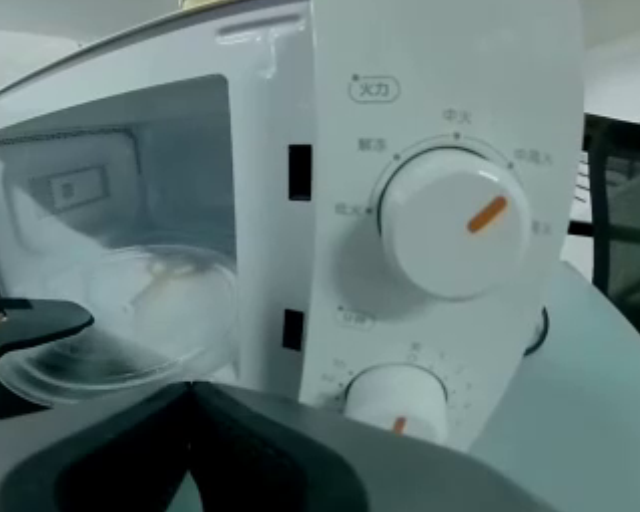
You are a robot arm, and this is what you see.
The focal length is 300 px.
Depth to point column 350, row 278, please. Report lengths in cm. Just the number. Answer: 11.6
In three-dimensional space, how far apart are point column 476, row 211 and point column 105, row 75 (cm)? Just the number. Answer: 18.6
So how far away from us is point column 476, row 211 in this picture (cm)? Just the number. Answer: 8.4
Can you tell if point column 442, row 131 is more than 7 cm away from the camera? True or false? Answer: true
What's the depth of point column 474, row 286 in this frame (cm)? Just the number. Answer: 9.1
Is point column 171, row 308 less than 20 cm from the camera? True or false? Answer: false
